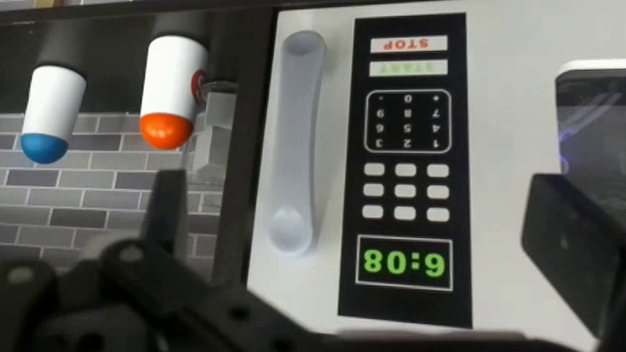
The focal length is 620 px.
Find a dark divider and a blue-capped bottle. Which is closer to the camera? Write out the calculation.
Dark divider: at (252, 149), depth ≈ 27.4 cm
Blue-capped bottle: at (54, 103), depth ≈ 38.2 cm
Depths: 27.4 < 38.2
Answer: dark divider
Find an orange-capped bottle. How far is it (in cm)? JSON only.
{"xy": [170, 77], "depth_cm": 32.7}
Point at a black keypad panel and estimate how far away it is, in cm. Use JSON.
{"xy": [404, 311], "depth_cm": 23.3}
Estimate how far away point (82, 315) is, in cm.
11.1
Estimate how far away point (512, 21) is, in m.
0.262
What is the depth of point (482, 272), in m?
0.231
